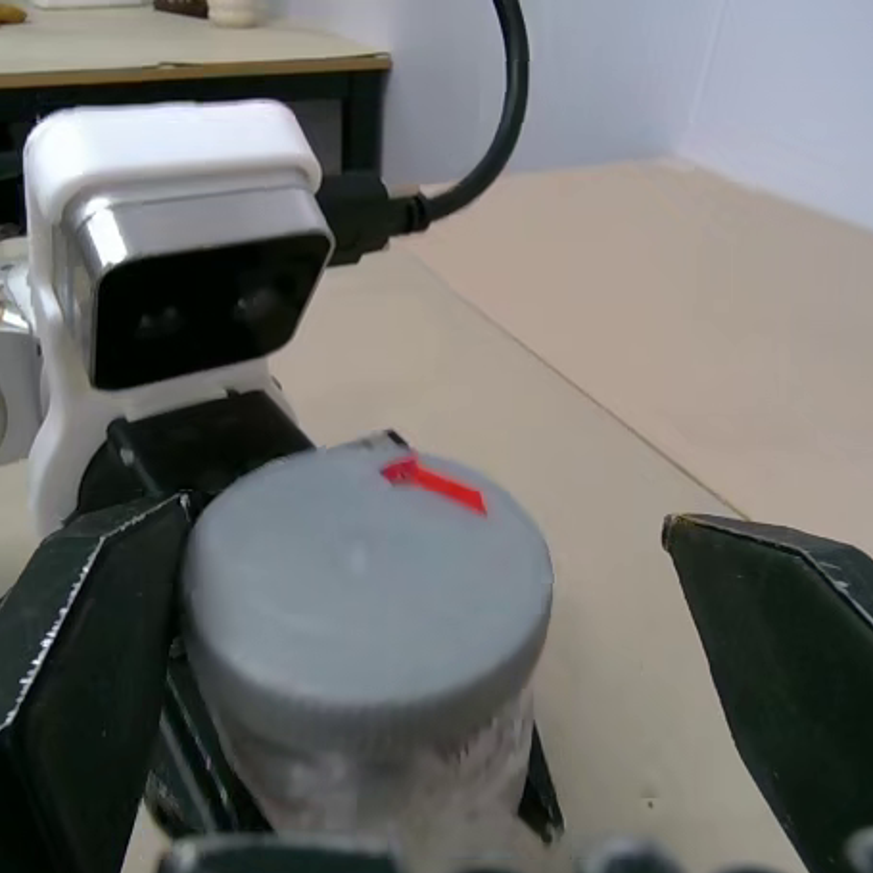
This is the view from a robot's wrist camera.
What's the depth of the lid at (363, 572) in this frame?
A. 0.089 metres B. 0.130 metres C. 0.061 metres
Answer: A.
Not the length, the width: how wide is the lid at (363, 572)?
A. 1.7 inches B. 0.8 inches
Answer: A.
